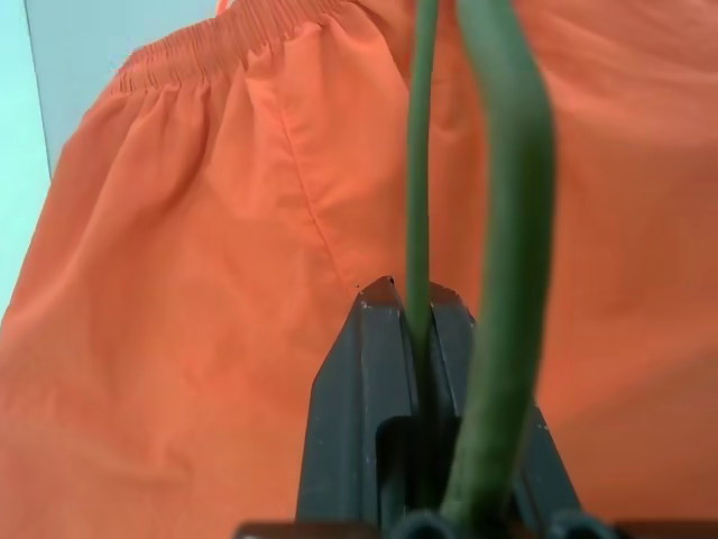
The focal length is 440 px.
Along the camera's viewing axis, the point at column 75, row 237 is 0.210m out.
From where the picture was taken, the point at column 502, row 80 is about 0.070m away.
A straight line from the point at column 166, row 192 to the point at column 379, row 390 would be 0.183m long.
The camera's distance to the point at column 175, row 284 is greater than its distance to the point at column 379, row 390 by 0.132m.
